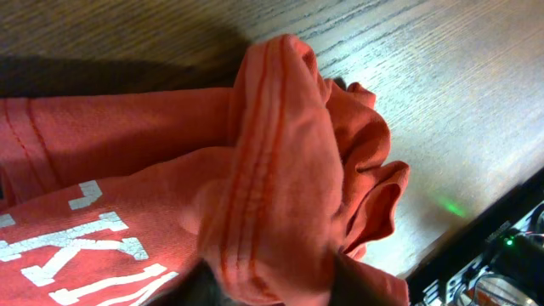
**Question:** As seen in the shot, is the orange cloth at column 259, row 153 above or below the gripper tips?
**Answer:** above

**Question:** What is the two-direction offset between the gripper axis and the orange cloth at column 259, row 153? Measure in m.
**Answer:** left: 0.003 metres; up: 0.035 metres

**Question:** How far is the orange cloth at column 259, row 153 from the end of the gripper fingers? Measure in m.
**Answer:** 0.035 metres

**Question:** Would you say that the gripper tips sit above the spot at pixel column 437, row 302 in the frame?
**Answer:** yes

